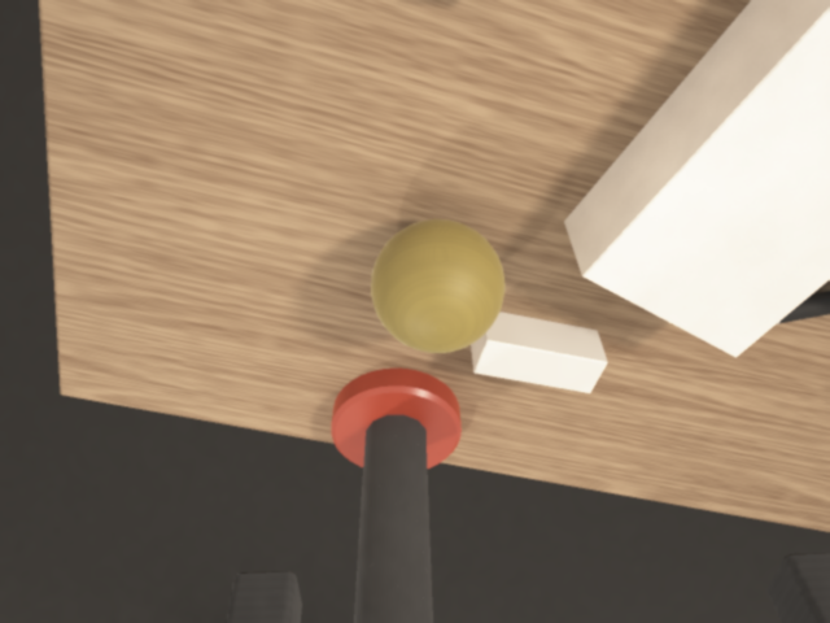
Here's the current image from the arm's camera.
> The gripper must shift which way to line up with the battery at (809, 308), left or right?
right
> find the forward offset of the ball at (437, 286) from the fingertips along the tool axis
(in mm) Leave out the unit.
213
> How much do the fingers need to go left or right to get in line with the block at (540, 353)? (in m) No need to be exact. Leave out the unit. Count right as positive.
+0.06
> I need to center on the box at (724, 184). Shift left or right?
right
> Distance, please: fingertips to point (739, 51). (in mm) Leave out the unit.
283
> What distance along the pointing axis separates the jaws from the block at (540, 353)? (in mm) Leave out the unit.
247
